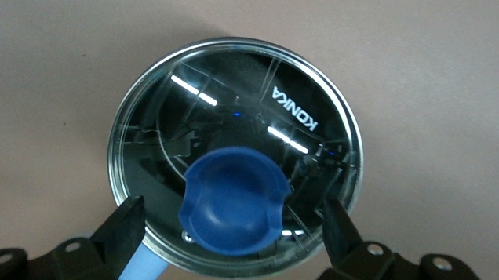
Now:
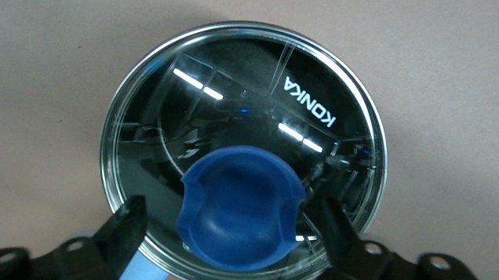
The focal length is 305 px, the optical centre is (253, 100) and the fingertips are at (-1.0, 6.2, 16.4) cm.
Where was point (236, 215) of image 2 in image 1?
[230, 207]
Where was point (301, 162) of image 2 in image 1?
[287, 161]
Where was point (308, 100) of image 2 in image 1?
[293, 107]
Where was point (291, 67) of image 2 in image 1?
[279, 78]
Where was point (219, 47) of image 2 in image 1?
[214, 57]
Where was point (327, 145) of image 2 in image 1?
[312, 146]
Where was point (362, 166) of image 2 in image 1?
[342, 165]
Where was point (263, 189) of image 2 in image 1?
[254, 184]
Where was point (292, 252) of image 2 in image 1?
[280, 243]
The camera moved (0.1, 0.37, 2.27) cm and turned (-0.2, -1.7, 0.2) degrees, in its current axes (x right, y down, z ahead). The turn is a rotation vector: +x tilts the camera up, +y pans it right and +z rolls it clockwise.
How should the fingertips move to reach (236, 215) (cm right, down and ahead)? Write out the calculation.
Match in image 1: (230, 207)
Lens distortion: small
Corrected for the turn = (230, 207) rotated by (0.2, 1.7, -0.2) degrees = (239, 206)
Shift in y = 206 − 215 = -9 px, too small to triangulate
Estimated depth ≈ 15.2 cm
Right of the camera = (x − centre x) × depth / focal length = (236 − 253) × 15.2 / 305 = -0.8 cm
Down from the camera = (y − centre y) × depth / focal length = (215 − 100) × 15.2 / 305 = 5.7 cm
Offset = (right, down, depth) − fingertips = (-0.8, 5.7, 15.2) − (-1.0, 6.2, 16.4) = (0.2, -0.5, -1.2) cm
Would the fingertips close on that exact spot? yes
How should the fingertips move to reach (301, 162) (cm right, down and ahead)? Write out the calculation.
Match in image 1: (287, 161)
Lens distortion: small
Corrected for the turn = (287, 161) rotated by (0.2, 1.7, -0.2) degrees = (296, 160)
Shift in x = 296 − 301 = -5 px, too small to triangulate
Estimated depth ≈ 20.4 cm
Right of the camera = (x − centre x) × depth / focal length = (301 − 253) × 20.4 / 305 = 3.2 cm
Down from the camera = (y − centre y) × depth / focal length = (162 − 100) × 20.4 / 305 = 4.1 cm
Offset = (right, down, depth) − fingertips = (3.2, 4.1, 20.4) − (-1.0, 6.2, 16.4) = (4.2, -2.1, 4.0) cm
Would the fingertips close on that exact spot? no
